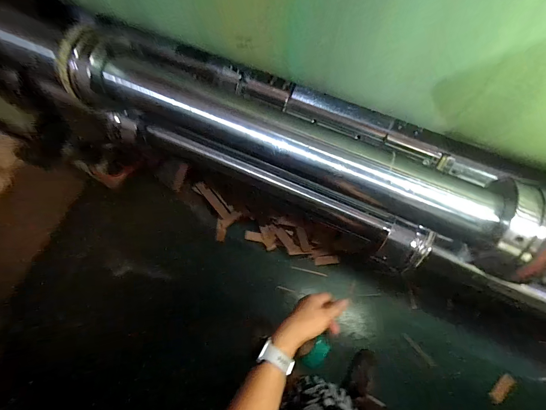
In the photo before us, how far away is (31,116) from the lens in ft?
3.032

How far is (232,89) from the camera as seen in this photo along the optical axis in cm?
62.2

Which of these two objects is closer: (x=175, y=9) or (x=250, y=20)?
(x=250, y=20)

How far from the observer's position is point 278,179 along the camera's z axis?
0.569 m

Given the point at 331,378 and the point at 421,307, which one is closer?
the point at 331,378

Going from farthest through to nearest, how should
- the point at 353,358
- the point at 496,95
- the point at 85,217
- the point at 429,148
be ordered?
the point at 353,358, the point at 85,217, the point at 429,148, the point at 496,95

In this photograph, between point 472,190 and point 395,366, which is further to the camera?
point 395,366

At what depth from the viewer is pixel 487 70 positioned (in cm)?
31.6

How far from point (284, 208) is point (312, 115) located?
2.481ft

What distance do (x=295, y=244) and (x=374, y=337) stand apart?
51.1cm

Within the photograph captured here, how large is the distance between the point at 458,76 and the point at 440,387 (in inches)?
49.62

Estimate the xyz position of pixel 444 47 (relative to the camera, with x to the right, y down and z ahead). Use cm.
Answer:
(19.4, -17.8, 32.1)

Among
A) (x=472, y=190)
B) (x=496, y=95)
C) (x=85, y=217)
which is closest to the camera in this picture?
(x=496, y=95)

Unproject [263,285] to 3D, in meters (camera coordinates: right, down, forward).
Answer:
(-0.044, 0.370, 1.316)

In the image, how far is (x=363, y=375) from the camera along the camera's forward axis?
1136 millimetres

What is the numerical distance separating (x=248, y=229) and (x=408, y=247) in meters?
0.936

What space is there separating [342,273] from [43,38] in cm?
122.3

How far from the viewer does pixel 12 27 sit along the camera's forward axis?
20.59 inches

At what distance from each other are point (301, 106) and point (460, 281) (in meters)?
1.049

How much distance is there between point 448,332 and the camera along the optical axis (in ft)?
3.867

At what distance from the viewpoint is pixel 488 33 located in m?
0.298

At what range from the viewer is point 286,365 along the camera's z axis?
1.307ft

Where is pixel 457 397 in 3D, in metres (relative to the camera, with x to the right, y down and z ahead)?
(0.717, 0.745, 1.103)
